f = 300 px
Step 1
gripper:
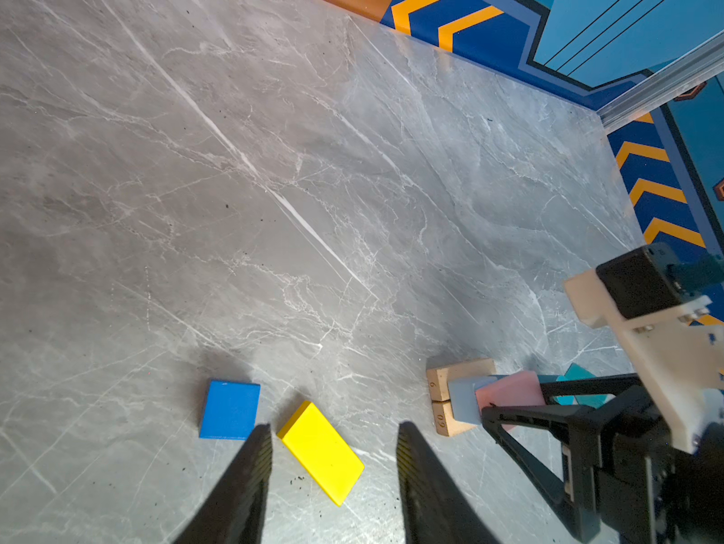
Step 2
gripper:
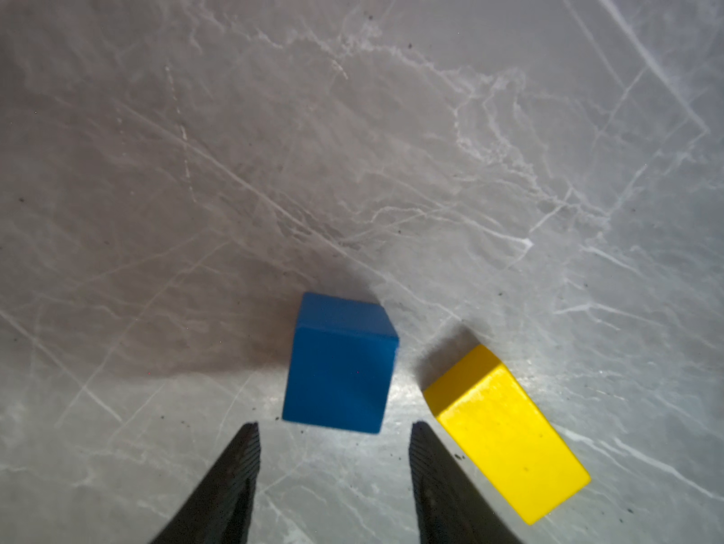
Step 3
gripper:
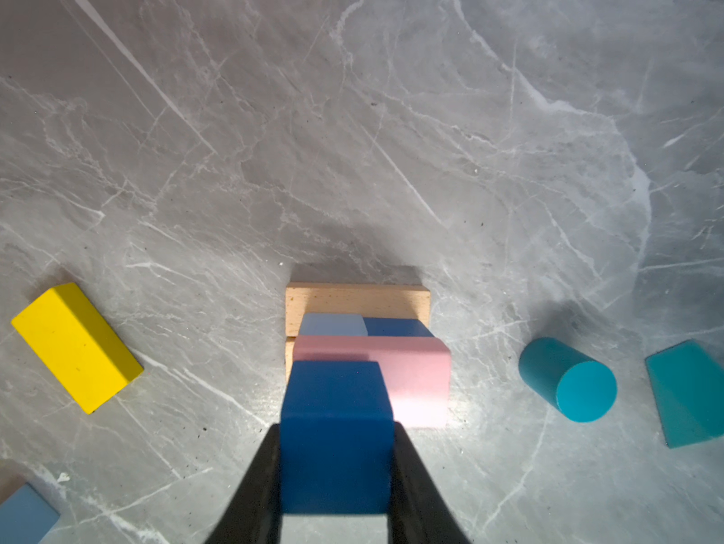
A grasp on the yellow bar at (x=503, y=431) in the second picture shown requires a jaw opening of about 0.03 m.
